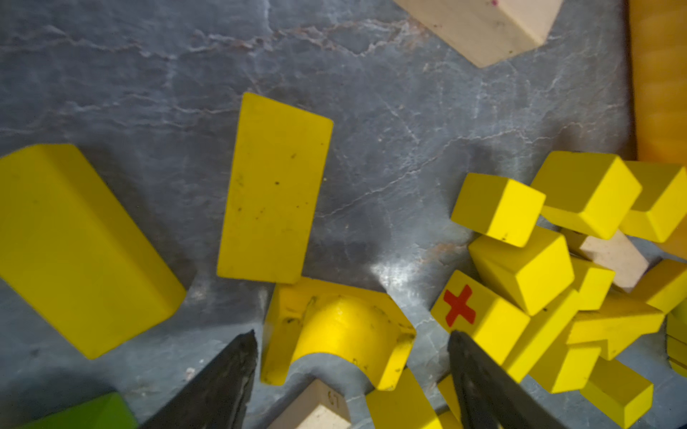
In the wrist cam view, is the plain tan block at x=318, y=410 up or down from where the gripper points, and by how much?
0.042 meters down
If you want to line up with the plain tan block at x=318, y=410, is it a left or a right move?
left
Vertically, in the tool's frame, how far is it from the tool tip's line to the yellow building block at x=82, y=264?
0.041 meters up
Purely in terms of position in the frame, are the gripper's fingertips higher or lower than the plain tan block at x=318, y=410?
higher
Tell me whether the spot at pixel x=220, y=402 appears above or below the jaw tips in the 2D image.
below
